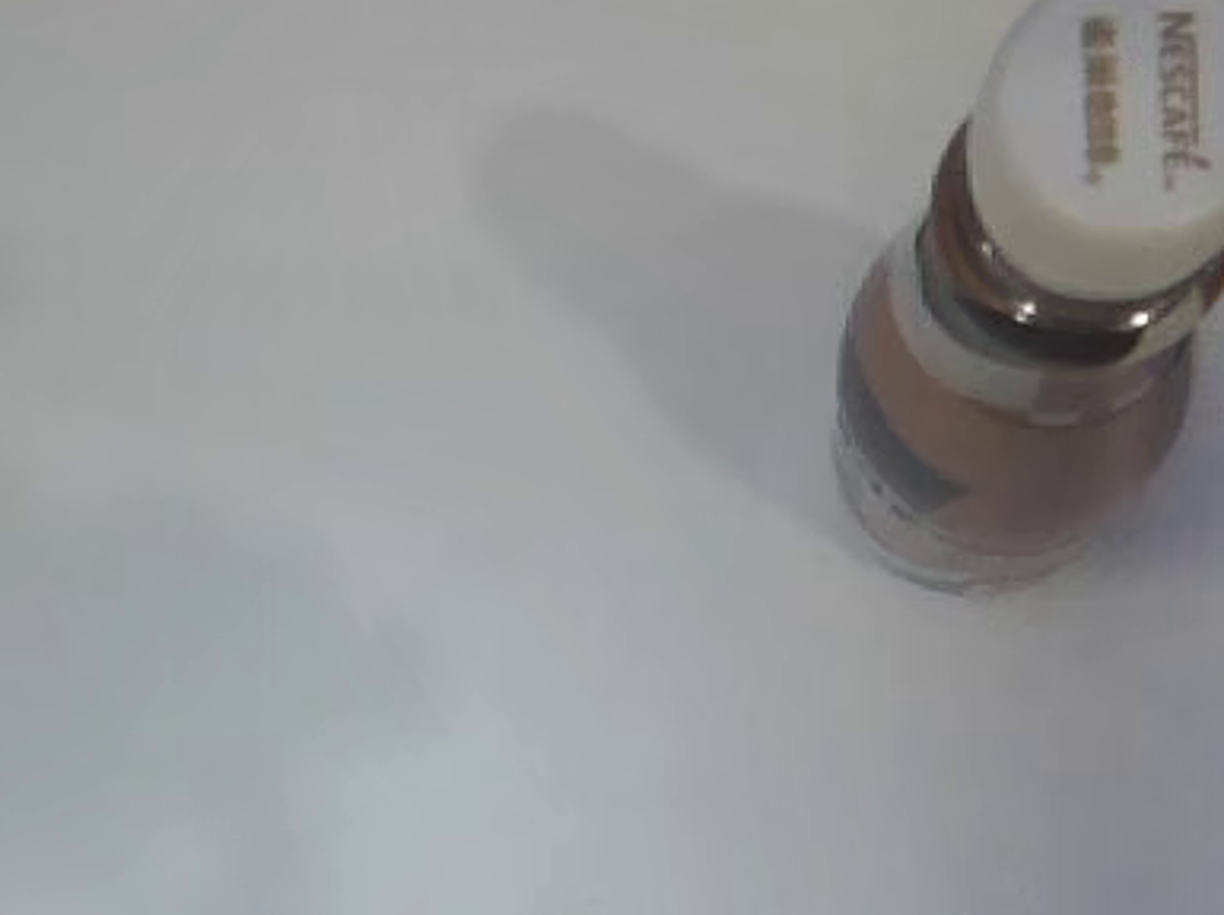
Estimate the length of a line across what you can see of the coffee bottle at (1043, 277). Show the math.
Real size: about 3.9 cm
Edge pixels: (911, 233), (1198, 330)
Size in pixels = sqrt((1198 - 911)^2 + (330 - 233)^2) = 303 px
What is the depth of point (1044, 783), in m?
0.319
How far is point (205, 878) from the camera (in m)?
0.325
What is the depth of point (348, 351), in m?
0.339
